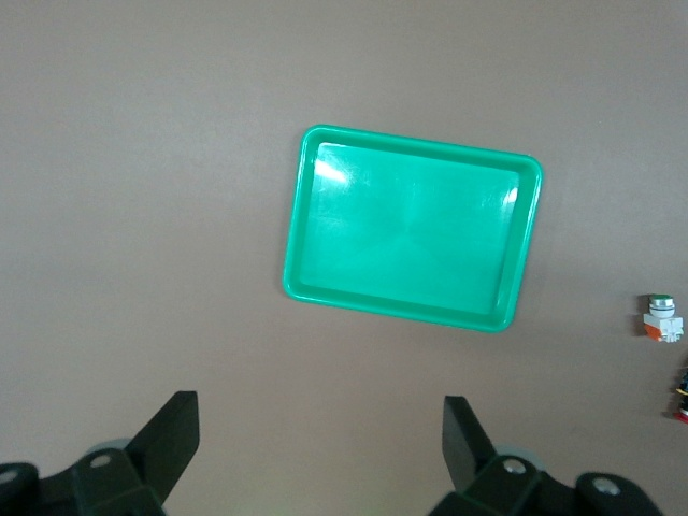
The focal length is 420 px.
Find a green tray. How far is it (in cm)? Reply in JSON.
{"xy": [409, 226], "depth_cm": 61.3}
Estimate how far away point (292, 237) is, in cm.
60.5
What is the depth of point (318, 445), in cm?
67.1
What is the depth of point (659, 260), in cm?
59.9
